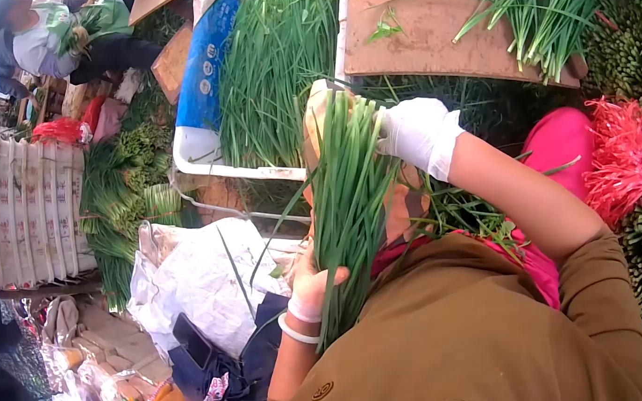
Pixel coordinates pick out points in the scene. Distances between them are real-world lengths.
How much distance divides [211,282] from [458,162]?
1.853ft

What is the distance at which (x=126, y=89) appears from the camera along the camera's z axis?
1.138 meters

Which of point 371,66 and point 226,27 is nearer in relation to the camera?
point 371,66

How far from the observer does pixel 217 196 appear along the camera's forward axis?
3.501ft

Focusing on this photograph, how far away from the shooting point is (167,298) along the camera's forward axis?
66.1 cm

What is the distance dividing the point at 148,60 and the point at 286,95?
2.611 ft

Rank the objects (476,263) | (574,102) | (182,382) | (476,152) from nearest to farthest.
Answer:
(476,152) → (476,263) → (574,102) → (182,382)

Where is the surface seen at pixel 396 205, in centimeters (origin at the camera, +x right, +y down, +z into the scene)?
(11.7, 0.9, 43.8)

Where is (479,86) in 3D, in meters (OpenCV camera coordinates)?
(0.430, -0.304, 0.646)

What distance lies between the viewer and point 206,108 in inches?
30.30

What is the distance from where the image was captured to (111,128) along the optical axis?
112.3cm

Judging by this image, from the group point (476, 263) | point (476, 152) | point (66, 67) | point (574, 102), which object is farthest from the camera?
point (66, 67)

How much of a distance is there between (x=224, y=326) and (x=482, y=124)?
76.9cm

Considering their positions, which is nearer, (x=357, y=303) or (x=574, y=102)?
(x=357, y=303)

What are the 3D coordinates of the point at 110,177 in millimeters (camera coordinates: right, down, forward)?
(-949, -92, 1043)

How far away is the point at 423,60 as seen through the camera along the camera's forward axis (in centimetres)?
44.2

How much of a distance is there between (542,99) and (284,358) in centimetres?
85.2

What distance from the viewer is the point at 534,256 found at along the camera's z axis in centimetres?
36.7

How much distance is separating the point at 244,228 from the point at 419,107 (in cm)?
46.9

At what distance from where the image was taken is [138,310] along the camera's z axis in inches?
27.70

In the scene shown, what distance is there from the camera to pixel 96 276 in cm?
111.8

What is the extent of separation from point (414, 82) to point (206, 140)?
59.9 cm

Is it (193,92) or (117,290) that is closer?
(193,92)
